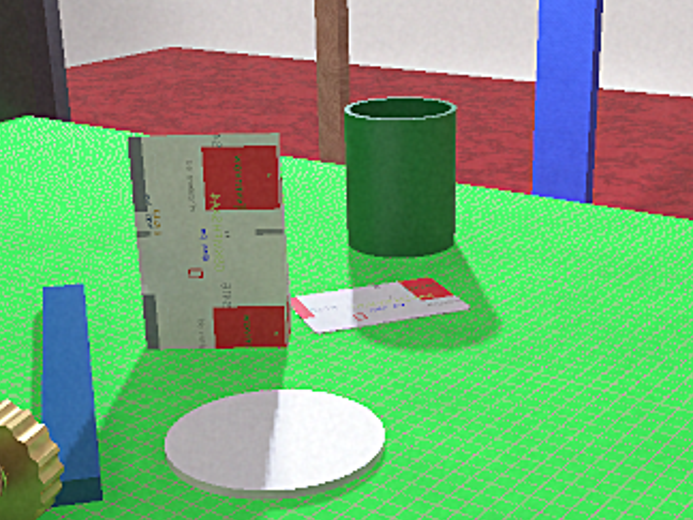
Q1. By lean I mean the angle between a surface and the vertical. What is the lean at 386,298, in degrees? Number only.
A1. 90

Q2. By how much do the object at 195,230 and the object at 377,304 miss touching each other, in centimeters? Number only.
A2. 0.5

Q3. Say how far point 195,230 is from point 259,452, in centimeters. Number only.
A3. 13.5

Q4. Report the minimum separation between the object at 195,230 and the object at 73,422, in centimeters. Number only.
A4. 2.7

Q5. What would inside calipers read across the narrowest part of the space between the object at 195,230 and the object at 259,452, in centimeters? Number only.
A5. 5.8

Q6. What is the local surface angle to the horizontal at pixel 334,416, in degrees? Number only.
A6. 0

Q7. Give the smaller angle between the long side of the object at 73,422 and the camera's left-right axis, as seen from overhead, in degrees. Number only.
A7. 77

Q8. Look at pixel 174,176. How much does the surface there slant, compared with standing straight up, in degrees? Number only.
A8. 0

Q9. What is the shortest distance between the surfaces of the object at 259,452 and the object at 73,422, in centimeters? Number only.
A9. 2.6

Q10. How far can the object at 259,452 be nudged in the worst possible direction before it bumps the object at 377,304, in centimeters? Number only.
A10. 7.5

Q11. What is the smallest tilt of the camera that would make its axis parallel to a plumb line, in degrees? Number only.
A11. 71

